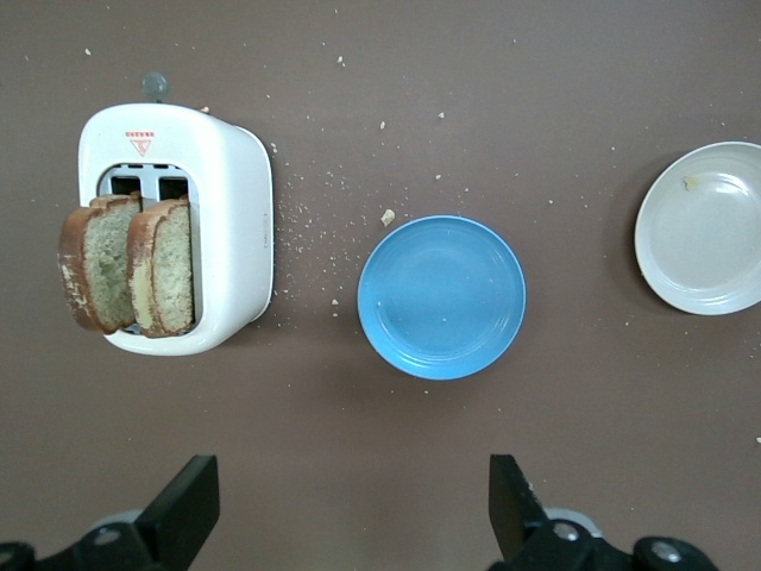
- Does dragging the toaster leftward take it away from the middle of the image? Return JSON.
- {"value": "yes"}
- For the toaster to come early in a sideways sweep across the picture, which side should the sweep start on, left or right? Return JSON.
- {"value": "left"}
